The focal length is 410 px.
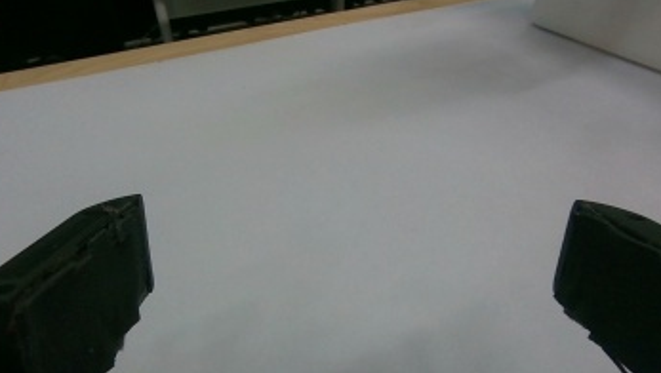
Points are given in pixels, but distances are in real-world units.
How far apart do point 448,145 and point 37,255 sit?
0.840 ft

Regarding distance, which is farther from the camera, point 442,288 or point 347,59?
point 347,59

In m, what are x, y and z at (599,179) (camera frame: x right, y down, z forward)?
(0.163, -0.004, 0.256)

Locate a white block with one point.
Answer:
(644,18)

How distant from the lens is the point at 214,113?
0.309 m

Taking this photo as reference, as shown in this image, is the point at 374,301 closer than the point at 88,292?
No

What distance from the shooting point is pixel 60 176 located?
0.249m

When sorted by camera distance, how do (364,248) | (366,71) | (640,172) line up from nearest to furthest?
1. (364,248)
2. (640,172)
3. (366,71)

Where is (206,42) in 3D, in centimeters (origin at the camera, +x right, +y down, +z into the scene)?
(-14.1, -16.3, 46.7)

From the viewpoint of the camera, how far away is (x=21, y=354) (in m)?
0.053

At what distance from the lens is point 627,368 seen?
0.250 feet

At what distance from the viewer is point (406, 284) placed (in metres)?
0.194

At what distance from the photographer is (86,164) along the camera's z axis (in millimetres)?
259

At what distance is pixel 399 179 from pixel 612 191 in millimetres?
125

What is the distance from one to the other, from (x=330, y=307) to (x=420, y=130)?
0.525ft

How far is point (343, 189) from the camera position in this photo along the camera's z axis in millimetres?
245

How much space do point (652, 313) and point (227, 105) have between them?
295 mm

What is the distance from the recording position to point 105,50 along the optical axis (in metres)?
1.553
